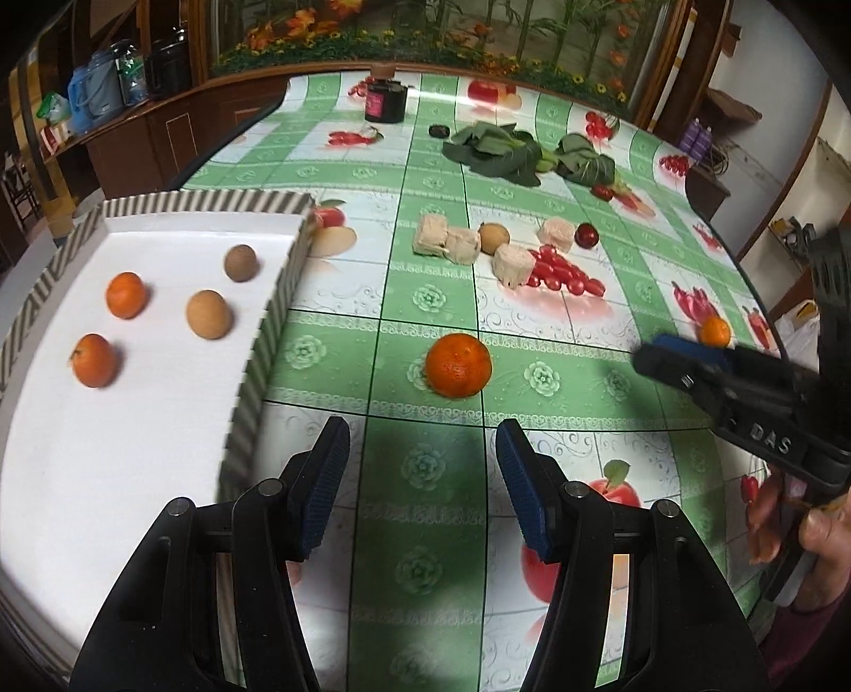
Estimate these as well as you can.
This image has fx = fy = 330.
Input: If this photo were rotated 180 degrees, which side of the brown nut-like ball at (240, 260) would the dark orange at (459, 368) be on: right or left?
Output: left
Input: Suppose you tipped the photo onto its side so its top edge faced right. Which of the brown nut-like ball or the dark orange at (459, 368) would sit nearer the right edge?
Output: the brown nut-like ball
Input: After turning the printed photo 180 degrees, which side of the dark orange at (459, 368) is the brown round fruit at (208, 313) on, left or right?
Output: right
